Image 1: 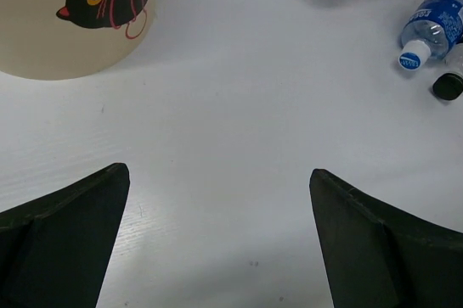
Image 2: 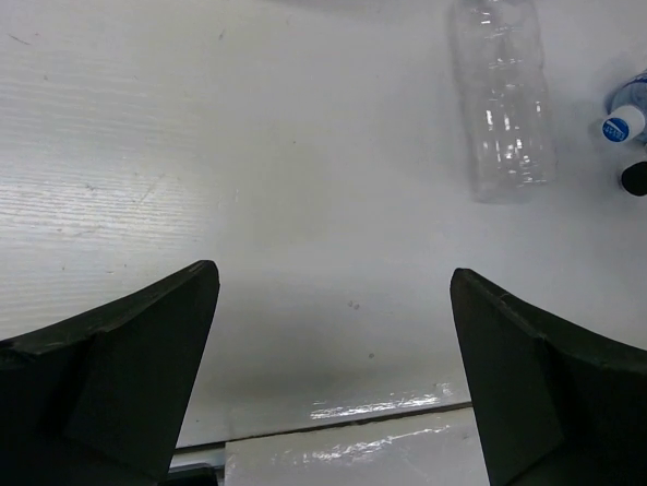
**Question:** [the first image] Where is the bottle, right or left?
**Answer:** Right.

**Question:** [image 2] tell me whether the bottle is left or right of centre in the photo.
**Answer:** Right.

